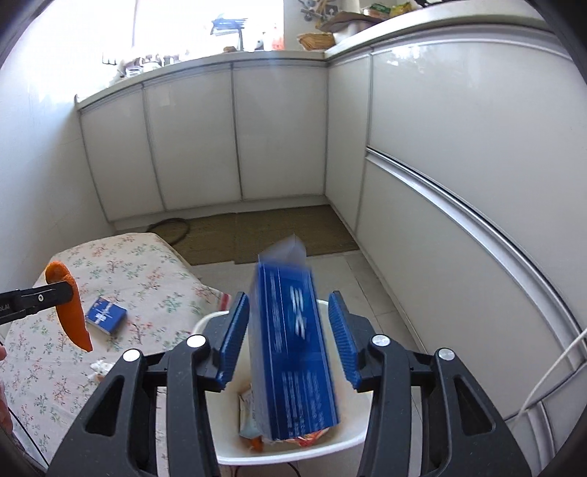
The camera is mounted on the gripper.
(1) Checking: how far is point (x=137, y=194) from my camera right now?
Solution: Depth: 0.92 m.
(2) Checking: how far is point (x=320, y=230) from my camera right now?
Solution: Depth: 0.97 m.
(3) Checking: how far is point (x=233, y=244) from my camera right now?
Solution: Depth: 0.90 m.
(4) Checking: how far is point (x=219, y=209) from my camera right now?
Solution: Depth: 1.07 m.
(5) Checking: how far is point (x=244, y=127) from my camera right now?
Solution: Depth: 0.85 m.
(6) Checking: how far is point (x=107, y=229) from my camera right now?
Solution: Depth: 0.95 m.
